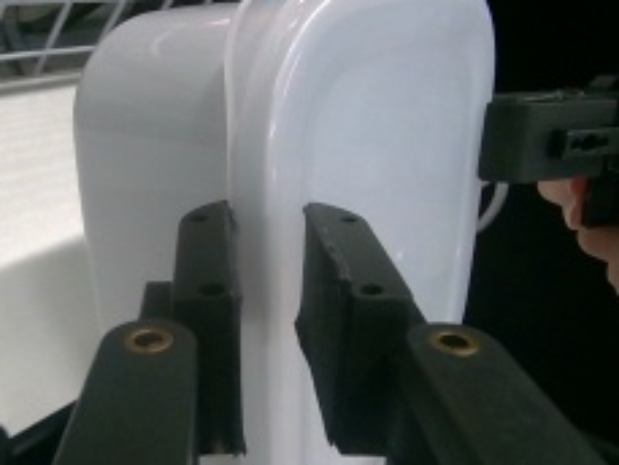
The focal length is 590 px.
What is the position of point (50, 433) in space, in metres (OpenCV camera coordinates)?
(-0.031, 0.024, 0.066)

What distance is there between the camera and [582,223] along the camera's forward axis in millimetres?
237

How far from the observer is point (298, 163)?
0.126m

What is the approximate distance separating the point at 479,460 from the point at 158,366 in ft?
0.117

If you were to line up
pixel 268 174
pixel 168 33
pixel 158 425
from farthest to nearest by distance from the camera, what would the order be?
pixel 168 33 → pixel 268 174 → pixel 158 425

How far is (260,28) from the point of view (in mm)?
123

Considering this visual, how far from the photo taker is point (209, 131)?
12.7 cm

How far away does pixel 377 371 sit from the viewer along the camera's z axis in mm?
84

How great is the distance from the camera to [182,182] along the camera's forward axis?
0.135 m

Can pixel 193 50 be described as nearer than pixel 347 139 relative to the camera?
Yes

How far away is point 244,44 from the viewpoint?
0.404 ft

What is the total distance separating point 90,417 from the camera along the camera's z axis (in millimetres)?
58

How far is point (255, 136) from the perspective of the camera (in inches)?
4.53

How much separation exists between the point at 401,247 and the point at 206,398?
0.394 ft

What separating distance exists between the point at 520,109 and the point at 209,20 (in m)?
0.094

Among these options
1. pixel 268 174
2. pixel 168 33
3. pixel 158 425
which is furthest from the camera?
pixel 168 33

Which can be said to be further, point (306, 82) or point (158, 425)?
point (306, 82)

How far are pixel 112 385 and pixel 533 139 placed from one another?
153mm

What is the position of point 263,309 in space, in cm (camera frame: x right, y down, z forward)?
(-1.0, 1.6, 12.2)

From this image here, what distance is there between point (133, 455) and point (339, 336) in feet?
0.124

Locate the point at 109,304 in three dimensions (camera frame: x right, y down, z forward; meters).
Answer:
(-0.061, 0.022, 0.171)

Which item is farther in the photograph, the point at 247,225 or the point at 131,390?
the point at 247,225

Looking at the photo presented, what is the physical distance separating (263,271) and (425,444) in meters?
0.057
